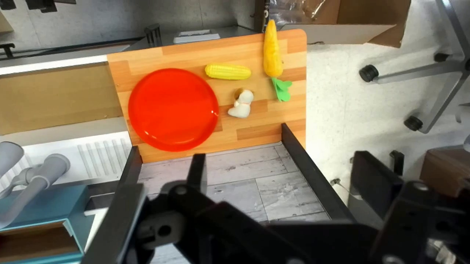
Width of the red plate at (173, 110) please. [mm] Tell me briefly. Best guess: 188 millimeters.
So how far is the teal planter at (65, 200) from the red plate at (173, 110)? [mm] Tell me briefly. 275 millimeters
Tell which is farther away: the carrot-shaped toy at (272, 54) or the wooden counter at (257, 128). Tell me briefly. Farther: the wooden counter
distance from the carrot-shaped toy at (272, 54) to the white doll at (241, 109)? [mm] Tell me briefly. Best guess: 125 millimeters.
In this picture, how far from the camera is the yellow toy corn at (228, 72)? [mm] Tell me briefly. Its depth is about 527 millimeters.
